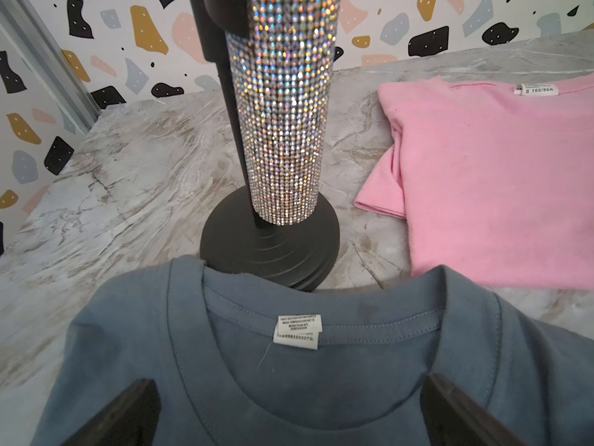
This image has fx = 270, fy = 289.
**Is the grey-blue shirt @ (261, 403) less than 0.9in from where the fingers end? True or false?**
false

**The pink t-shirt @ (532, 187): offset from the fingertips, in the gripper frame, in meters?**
right: 0.178m, up: 0.027m, forward: 0.129m

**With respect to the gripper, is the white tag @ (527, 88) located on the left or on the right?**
right

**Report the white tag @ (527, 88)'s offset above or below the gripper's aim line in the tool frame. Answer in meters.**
up: 0.088m

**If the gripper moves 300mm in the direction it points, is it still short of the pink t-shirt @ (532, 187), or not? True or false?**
false

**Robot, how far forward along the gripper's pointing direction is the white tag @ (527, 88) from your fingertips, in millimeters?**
244mm

